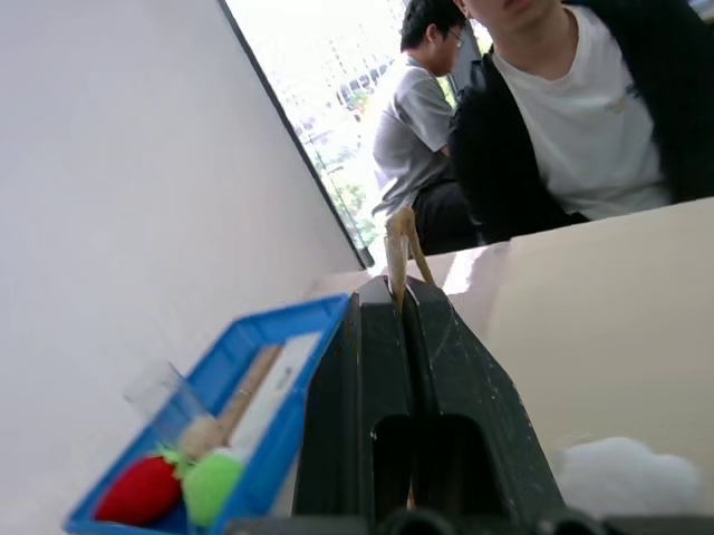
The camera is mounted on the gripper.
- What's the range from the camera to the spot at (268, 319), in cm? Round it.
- 70 cm.
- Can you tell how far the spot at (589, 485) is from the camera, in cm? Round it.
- 27 cm.
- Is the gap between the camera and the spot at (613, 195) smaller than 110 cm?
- Yes.
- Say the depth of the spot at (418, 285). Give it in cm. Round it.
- 8 cm.
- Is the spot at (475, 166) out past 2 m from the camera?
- No.
